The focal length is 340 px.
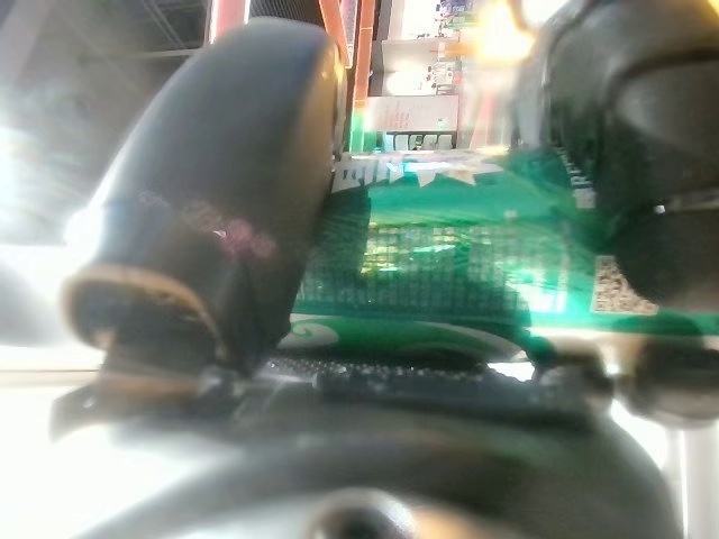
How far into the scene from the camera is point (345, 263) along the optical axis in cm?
7.2

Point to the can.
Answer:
(449, 264)

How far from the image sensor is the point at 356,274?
2.83 inches

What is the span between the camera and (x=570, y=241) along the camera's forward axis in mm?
67
